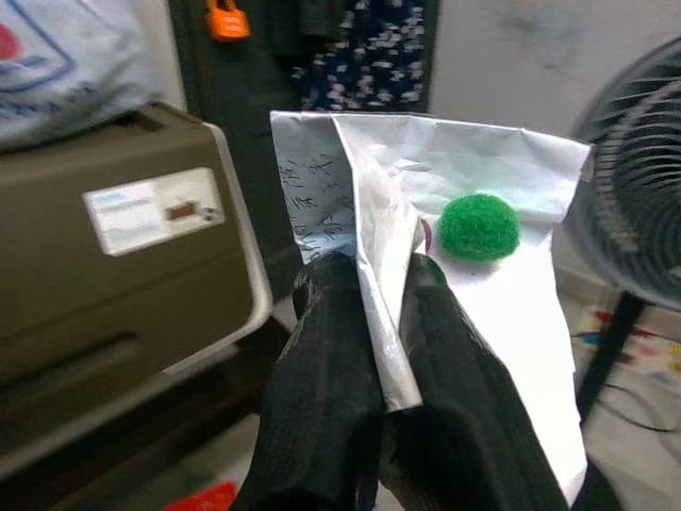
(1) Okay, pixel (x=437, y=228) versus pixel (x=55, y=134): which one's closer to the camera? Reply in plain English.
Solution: Pixel (x=437, y=228) is closer.
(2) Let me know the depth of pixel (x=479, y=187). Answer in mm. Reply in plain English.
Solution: The camera is 115 millimetres from pixel (x=479, y=187).
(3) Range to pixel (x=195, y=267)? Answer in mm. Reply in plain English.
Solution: It's about 381 millimetres away.
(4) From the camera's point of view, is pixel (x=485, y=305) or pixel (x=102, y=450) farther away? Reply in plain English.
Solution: That would be pixel (x=102, y=450).
